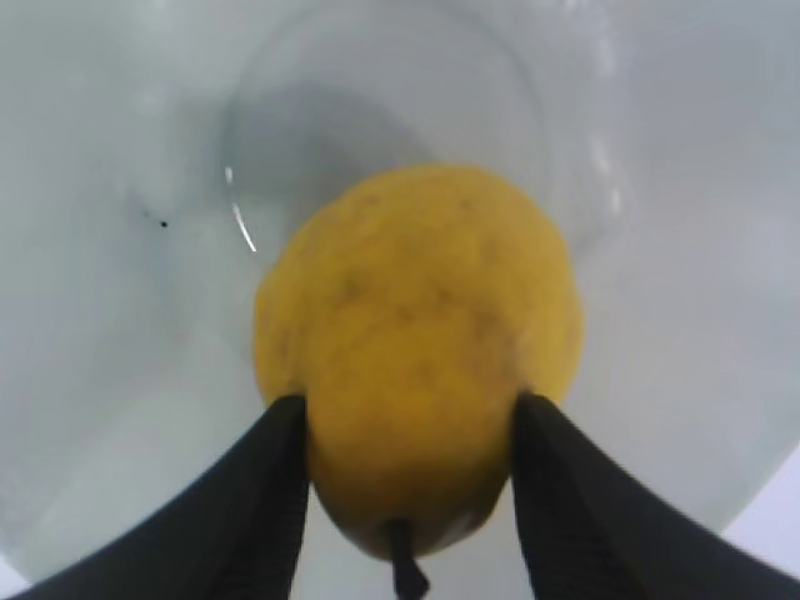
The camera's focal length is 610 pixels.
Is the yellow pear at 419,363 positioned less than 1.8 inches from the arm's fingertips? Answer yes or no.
yes
